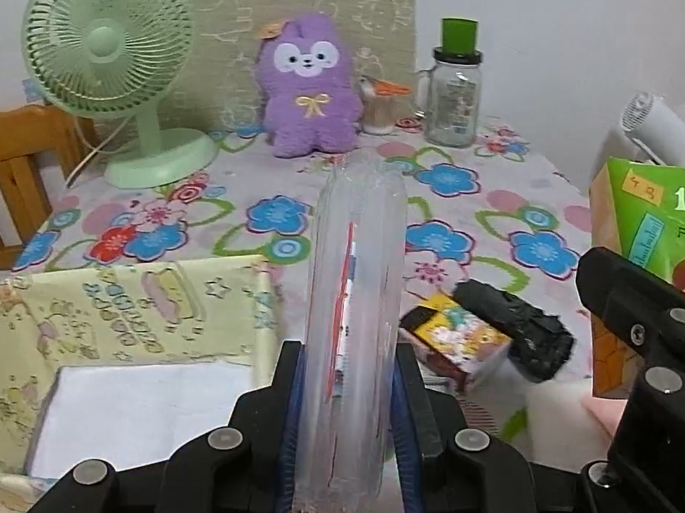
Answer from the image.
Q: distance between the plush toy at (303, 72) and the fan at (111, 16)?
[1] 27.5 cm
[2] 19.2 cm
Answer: [1] 27.5 cm
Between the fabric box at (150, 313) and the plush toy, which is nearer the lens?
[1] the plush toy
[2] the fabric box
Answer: [2] the fabric box
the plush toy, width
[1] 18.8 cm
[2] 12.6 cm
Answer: [2] 12.6 cm
